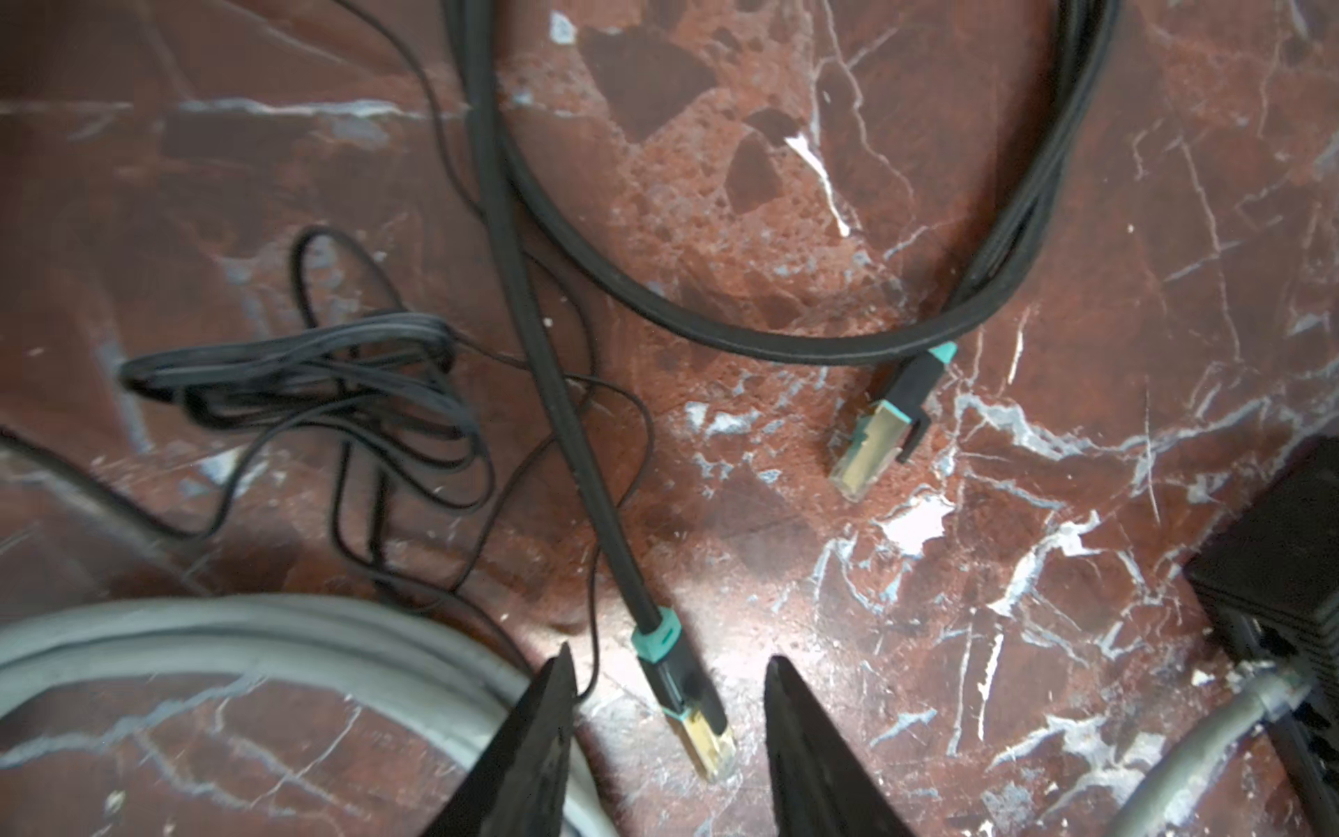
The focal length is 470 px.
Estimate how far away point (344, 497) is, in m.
0.110
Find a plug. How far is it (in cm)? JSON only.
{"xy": [890, 428], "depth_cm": 11.6}
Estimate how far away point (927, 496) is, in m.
0.133
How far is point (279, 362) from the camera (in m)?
0.096
